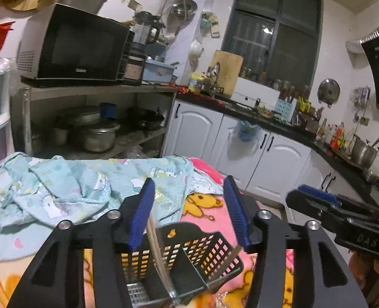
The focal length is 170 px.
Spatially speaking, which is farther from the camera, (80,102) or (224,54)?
(224,54)

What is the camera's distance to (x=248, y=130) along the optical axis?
121.0 centimetres

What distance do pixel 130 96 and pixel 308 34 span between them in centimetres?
215.7

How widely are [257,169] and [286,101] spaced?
2.811ft

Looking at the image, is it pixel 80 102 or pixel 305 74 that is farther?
pixel 305 74

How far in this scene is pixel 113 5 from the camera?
71.5 centimetres

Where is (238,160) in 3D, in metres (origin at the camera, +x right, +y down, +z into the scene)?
(0.404, 0.057, 1.398)

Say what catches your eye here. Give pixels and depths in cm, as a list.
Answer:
- chopsticks [156,245]: 17.4 cm
- basket [209,254]: 27.0 cm

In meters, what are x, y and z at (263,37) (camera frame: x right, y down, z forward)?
(0.899, -1.367, 1.554)

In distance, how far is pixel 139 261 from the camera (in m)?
0.19

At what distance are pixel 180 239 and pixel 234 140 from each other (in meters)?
1.22

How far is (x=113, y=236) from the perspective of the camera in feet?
0.21

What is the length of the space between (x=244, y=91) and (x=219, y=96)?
292mm

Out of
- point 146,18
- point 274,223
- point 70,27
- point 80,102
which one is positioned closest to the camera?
point 274,223

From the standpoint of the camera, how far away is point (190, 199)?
48.6cm

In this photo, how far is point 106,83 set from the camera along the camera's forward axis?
65.2 centimetres

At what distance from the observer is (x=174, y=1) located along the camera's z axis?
3.898 ft

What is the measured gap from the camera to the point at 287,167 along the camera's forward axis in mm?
1280
